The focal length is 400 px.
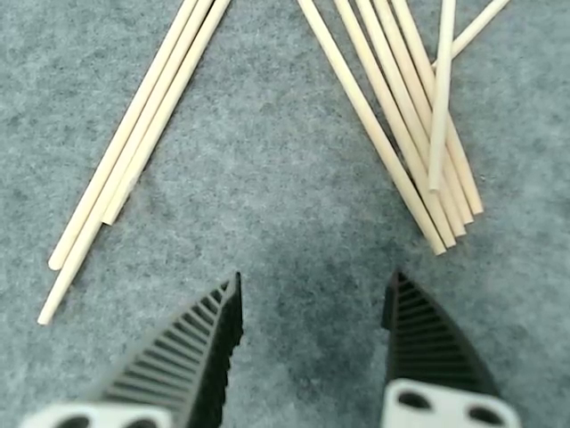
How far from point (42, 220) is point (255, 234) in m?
0.085

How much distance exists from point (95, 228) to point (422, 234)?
0.124m

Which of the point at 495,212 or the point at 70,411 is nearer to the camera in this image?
the point at 70,411

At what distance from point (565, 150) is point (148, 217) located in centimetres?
16.3

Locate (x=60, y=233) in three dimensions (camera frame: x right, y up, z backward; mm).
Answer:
(-85, -9, -160)

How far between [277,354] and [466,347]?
74mm

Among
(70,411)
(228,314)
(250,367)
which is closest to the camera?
(70,411)

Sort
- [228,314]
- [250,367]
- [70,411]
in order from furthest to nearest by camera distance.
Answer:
1. [250,367]
2. [228,314]
3. [70,411]

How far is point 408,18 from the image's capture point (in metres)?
0.169

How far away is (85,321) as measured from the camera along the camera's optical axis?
152mm

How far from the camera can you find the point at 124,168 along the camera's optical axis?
16.2cm

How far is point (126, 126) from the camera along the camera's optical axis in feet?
0.542

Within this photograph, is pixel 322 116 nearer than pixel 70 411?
No

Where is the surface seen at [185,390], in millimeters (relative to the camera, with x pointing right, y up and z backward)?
(-18, -36, -80)

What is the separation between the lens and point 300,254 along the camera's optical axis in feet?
0.500

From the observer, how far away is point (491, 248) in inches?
5.86

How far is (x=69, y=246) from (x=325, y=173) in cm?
10.2

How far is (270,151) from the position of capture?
0.162 meters

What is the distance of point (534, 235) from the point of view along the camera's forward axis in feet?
0.488

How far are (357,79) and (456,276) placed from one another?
0.087 meters

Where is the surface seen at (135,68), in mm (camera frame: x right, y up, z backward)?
(-60, 60, -175)

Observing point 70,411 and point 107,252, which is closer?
point 70,411

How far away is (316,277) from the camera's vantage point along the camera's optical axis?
150 millimetres
